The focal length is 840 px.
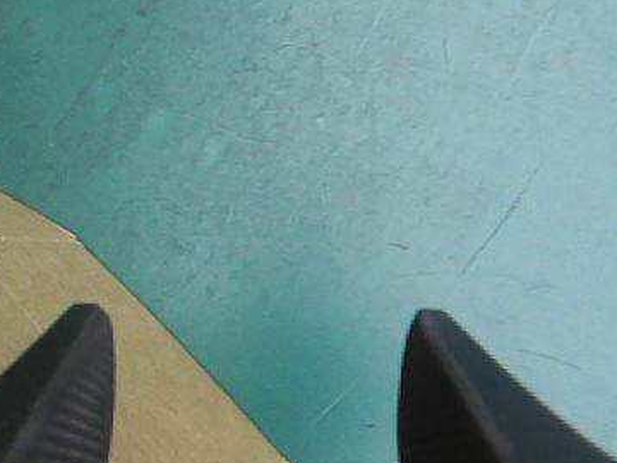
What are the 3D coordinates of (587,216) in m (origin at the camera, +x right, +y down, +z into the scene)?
(0.088, -0.005, 0.278)

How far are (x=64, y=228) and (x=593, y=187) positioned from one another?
6.73 inches

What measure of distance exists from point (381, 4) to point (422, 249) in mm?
82

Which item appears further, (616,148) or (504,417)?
(616,148)

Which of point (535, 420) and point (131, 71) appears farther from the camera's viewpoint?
point (131, 71)

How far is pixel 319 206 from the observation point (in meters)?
0.276

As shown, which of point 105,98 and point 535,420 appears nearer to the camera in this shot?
point 535,420

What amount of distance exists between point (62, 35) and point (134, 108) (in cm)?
3.6

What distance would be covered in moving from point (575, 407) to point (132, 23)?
18.7cm

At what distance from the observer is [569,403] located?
0.275 metres

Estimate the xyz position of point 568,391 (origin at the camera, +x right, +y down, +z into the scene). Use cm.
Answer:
(7.9, 4.8, 27.5)

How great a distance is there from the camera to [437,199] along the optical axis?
0.910 feet

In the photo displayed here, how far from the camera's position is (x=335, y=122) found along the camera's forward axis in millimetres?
278

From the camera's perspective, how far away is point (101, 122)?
10.87 inches

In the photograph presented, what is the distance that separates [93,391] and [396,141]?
0.186 m

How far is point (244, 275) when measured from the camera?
27.5 cm

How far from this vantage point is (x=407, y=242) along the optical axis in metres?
0.277

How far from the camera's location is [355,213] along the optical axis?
0.277 m

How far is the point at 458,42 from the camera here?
280 millimetres

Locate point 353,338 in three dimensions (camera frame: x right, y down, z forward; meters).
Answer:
(0.014, 0.034, 0.275)
